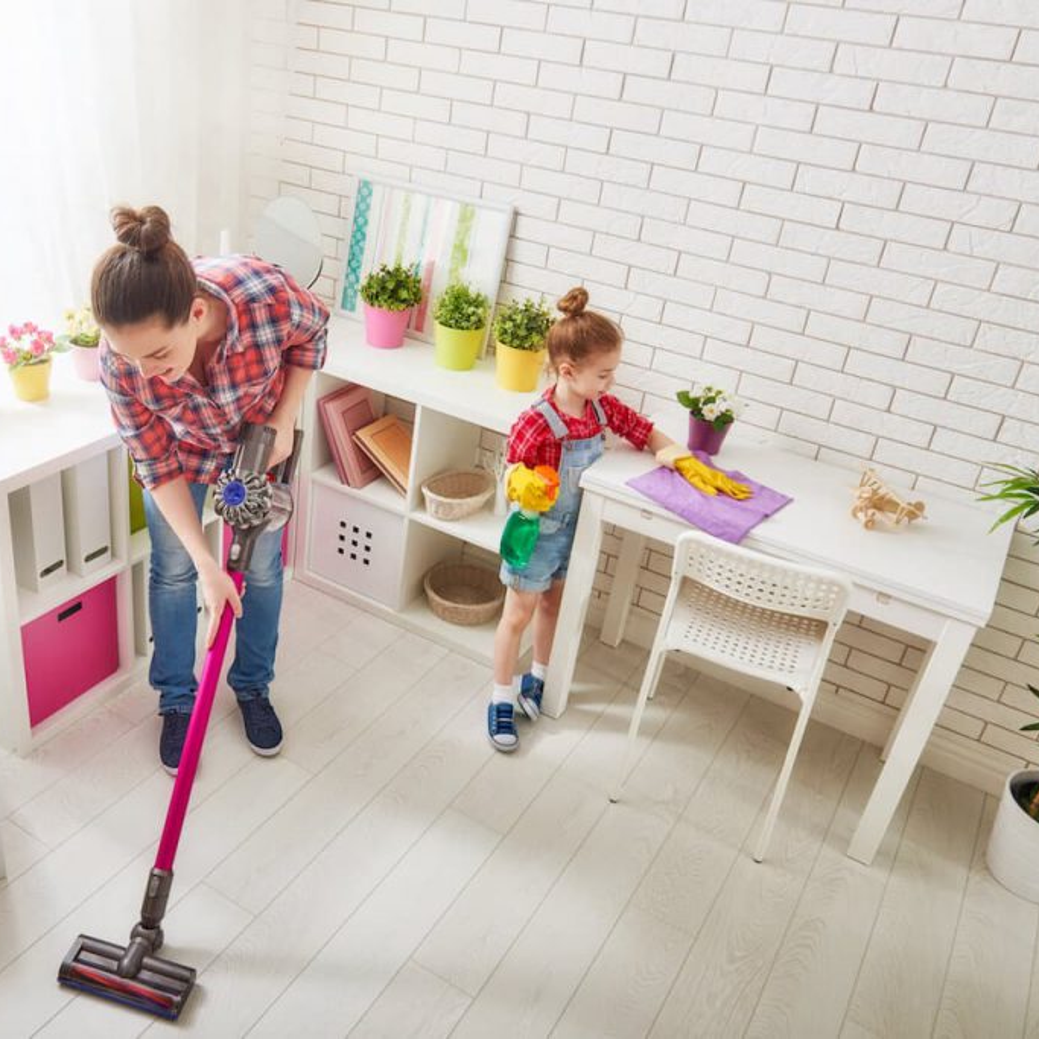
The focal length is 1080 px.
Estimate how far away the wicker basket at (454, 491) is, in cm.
298.2
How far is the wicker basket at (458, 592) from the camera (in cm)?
320.3
